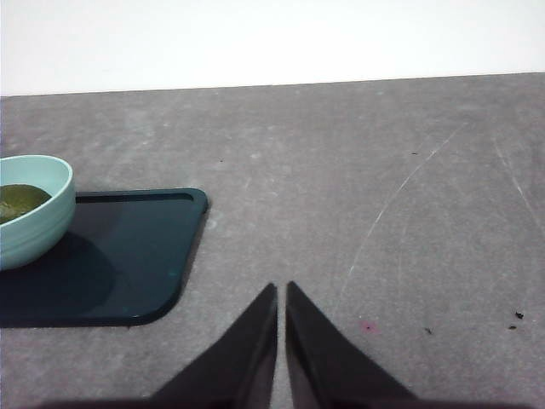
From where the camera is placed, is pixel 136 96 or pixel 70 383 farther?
pixel 136 96

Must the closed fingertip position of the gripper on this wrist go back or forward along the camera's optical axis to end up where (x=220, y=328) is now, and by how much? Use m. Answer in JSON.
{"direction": "forward", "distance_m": 0.130}

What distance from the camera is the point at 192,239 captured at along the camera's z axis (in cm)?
32.4

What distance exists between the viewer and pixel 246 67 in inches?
26.36

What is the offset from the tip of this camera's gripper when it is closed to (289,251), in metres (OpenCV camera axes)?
(0.007, 0.010, 0.189)

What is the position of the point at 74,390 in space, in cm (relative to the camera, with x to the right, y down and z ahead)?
(-11.8, 10.8, 22.1)

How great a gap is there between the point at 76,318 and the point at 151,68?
0.526 m

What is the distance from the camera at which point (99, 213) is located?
368mm

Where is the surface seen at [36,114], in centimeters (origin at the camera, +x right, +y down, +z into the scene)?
(-38.7, -14.1, 61.5)

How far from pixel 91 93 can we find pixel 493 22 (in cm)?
69.7

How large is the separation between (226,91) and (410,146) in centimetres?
35.1

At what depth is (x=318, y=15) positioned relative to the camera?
62.3cm

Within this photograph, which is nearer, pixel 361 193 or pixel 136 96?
pixel 361 193

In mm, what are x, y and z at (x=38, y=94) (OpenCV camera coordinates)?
(-438, -199, 702)

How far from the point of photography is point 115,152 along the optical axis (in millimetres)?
484

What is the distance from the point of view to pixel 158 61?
0.667 m

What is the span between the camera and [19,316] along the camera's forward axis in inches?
10.35

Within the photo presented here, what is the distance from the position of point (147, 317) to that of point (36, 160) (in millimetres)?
186

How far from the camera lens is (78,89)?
0.696 m

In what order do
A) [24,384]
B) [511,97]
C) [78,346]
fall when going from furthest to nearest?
1. [511,97]
2. [78,346]
3. [24,384]

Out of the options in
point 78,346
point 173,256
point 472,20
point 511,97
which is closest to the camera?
point 78,346

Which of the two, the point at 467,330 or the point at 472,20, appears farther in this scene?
the point at 472,20

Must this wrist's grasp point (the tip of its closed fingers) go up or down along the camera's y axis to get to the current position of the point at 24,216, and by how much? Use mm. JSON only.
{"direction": "up", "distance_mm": 21}

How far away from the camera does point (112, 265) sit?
304 millimetres

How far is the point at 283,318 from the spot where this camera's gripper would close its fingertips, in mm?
144

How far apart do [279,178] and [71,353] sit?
247 mm

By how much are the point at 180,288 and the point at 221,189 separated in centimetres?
13.8
